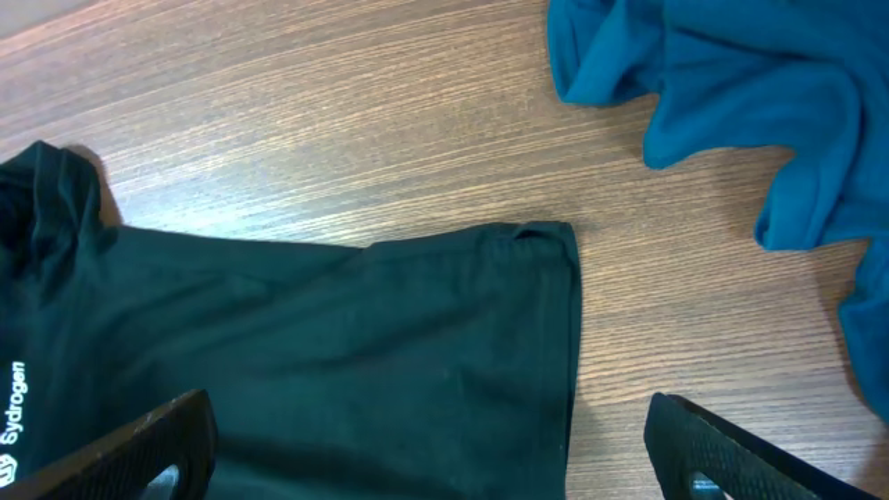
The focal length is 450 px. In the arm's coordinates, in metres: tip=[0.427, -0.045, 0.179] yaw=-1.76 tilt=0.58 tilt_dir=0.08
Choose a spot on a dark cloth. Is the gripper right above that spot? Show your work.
Dark cloth: at (378, 356)
Spot straight below the gripper: (494, 345)
Gap right in the picture ≈ -0.075 m
Gap up in the picture ≈ -0.008 m
Picture right, in the arm's axes = (cos(yaw), sin(yaw)) = (cos(-1.76), sin(-1.76)) = (-0.188, -0.982)
Picture up, in the arm's axes = (-sin(yaw), cos(yaw)) = (0.982, -0.188)
Move = gap right × picture right + gap up × picture up = -0.075 × (-0.188, -0.982) + (-0.008) × (0.982, -0.188) = (0.006, 0.075) m
Target = tip + move = (0.427, -0.045) + (0.006, 0.075) = (0.433, 0.030) m
Length of the move = √(0.006² + 0.075²) = 0.075 m
Lined up (within 0.02 m)? 0.075 ≥ 0.02, so no
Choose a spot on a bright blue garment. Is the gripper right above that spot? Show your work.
Bright blue garment: at (764, 70)
Spot straight below the gripper: (494, 345)
Gap right in the picture ≈ 0.140 m
Gap up in the picture ≈ 0.142 m
Picture right, in the arm's axes = (cos(yaw), sin(yaw)) = (cos(-1.76), sin(-1.76)) = (-0.188, -0.982)
Picture up, in the arm's axes = (-sin(yaw), cos(yaw)) = (0.982, -0.188)
Move = gap right × picture right + gap up × picture up = 0.140 × (-0.188, -0.982) + 0.142 × (0.982, -0.188) = (0.113, -0.164) m
Target = tip + move = (0.427, -0.045) + (0.113, -0.164) = (0.540, -0.209) m
Length of the move = √(0.113² + (-0.164)²) = 0.199 m
Lined up (within 0.02 m)? 0.199 ≥ 0.02, so no
